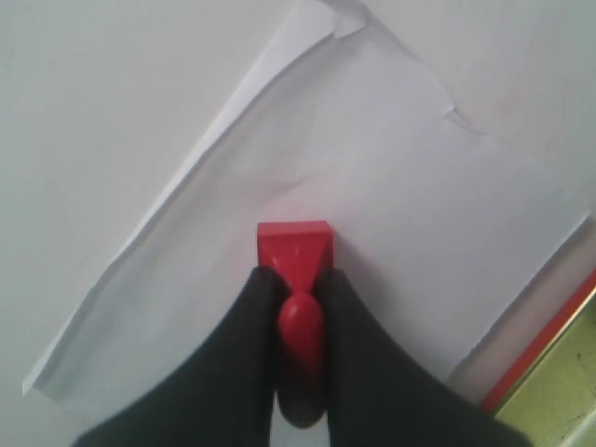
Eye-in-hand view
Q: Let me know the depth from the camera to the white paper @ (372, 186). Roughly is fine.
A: 12 centimeters
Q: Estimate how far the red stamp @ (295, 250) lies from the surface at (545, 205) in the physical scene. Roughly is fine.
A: 7 centimeters
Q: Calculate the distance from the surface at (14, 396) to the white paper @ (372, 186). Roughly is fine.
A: 11 centimeters
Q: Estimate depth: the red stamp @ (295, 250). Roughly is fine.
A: 11 centimeters
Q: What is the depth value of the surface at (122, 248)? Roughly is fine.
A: 12 centimeters
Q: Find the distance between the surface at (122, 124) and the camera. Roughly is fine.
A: 11 centimeters
